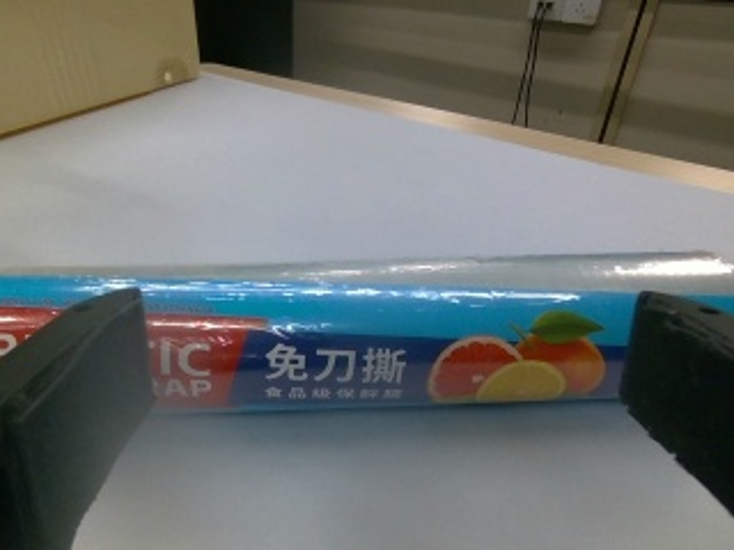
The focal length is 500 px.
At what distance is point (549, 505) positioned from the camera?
178mm

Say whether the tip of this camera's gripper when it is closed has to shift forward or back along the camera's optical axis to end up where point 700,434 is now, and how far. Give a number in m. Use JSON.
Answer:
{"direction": "back", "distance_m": 0.033}

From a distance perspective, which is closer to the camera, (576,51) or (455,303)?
(455,303)

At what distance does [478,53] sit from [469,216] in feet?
4.426

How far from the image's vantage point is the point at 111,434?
0.244ft

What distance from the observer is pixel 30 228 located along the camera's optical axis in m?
0.313

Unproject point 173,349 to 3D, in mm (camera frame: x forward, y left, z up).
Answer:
(170, 67, -26)

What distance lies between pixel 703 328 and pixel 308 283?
126mm

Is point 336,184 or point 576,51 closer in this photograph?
point 336,184

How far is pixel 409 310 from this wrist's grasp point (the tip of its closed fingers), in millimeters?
69

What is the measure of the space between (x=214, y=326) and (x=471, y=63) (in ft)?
5.104

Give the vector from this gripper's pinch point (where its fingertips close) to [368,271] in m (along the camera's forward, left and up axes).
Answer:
(0.075, 0.002, 0.008)

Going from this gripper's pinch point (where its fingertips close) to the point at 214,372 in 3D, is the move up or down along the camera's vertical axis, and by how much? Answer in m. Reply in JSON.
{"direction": "down", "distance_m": 0.028}

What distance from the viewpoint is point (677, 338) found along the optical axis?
0.082 m

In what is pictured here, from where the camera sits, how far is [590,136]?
4.839 ft

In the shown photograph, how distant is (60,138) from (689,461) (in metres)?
0.504

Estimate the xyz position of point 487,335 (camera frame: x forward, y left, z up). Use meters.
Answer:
(0.183, -0.043, -0.022)

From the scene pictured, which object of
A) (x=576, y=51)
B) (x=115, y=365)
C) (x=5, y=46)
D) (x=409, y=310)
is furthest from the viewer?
(x=576, y=51)

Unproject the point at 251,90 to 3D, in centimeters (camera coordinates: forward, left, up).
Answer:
(54.6, 12.9, 20.5)

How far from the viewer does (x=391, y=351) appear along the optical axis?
7.05 inches

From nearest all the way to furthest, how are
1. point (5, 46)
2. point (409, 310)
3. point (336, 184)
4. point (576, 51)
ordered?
point (409, 310)
point (336, 184)
point (5, 46)
point (576, 51)

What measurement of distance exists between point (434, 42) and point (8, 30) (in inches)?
53.63

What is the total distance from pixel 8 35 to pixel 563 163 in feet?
1.542

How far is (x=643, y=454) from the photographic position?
0.195 meters

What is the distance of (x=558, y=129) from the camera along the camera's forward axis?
4.960 feet

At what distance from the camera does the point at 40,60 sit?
0.426 m

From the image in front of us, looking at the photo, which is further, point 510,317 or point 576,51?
point 576,51
